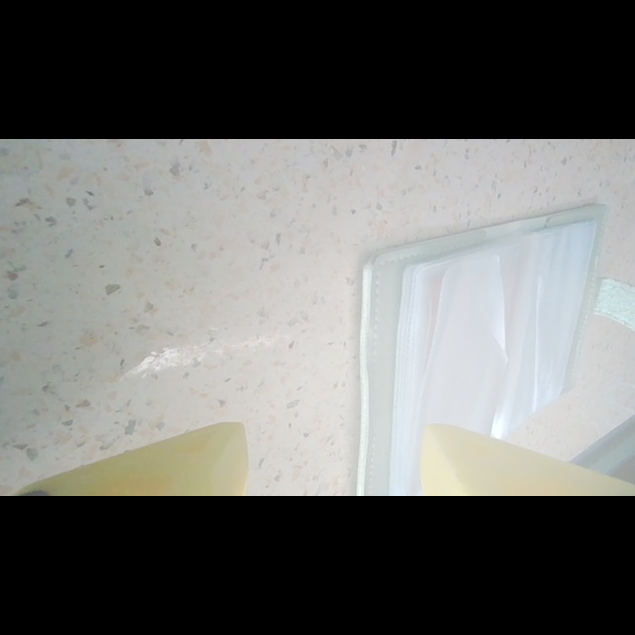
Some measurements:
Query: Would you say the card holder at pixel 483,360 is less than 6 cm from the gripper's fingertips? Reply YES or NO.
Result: NO
